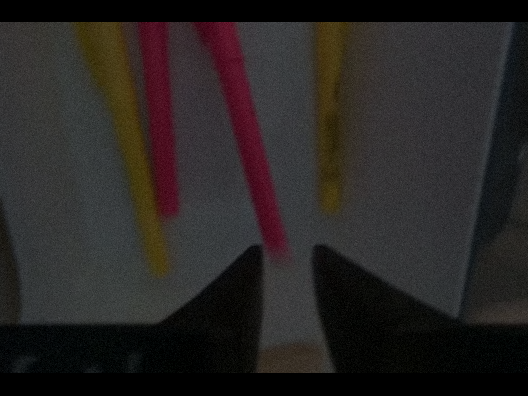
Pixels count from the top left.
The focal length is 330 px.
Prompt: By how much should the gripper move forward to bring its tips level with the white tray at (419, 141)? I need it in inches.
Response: Approximately 0.5 inches.

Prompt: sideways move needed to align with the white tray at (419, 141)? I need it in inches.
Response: Roughly 1.7 inches to the right for the white tray at (419, 141).

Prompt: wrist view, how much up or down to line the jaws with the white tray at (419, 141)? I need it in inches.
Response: Go 1.5 inches up.

